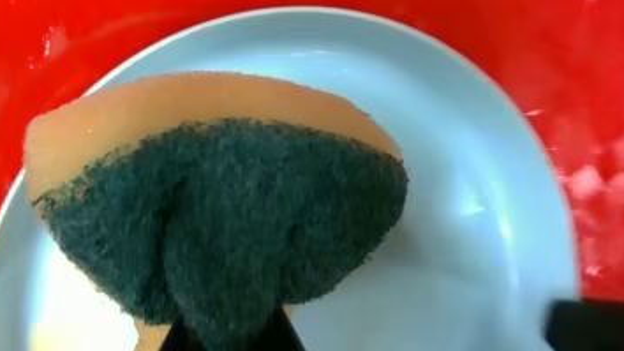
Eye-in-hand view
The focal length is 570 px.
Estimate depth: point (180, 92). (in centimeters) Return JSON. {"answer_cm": 8.6}
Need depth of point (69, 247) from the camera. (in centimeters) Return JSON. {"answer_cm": 7.9}
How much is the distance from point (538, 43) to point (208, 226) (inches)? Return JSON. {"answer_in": 6.9}
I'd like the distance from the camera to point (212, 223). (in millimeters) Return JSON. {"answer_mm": 82}
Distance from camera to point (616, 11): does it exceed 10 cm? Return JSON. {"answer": true}
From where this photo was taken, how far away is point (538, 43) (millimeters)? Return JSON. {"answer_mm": 216}
